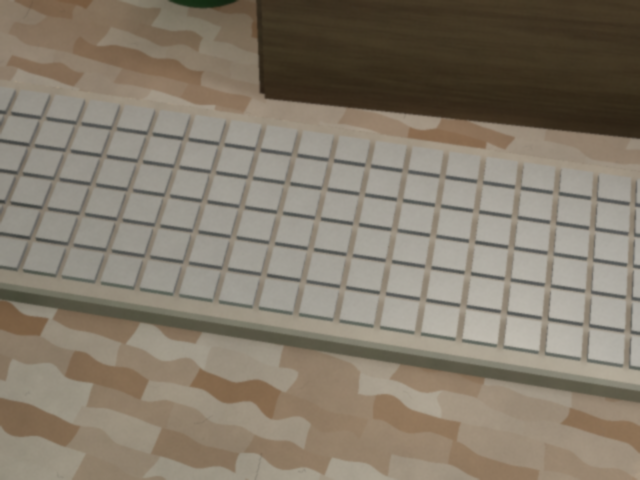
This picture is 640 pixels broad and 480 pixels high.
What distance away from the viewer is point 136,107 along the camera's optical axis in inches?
25.61

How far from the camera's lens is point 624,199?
0.618 metres

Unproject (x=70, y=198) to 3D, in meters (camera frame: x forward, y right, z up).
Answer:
(0.614, -0.123, 0.020)

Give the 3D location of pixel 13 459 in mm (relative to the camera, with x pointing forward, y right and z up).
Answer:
(548, -135, -97)

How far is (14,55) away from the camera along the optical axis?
69.6cm

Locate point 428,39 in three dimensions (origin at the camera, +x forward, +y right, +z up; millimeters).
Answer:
(627, 55, 101)

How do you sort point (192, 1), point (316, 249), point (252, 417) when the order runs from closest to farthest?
point (252, 417) → point (316, 249) → point (192, 1)

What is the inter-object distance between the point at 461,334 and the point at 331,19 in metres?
0.173

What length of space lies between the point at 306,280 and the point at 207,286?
0.047m

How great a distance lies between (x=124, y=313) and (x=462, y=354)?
159 millimetres

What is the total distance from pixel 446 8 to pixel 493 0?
0.023m

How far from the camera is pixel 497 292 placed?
1.914 ft

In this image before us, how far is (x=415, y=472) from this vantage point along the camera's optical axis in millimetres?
546

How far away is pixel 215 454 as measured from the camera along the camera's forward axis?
0.550 metres

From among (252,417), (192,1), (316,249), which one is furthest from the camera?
(192,1)

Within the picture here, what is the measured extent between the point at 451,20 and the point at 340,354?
6.86 inches

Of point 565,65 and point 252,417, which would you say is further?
point 565,65

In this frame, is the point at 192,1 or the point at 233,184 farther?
the point at 192,1

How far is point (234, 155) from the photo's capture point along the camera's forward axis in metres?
0.632

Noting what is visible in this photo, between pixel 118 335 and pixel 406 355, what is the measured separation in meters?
0.136

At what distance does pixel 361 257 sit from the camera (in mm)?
597

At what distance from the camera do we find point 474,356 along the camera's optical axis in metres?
0.566
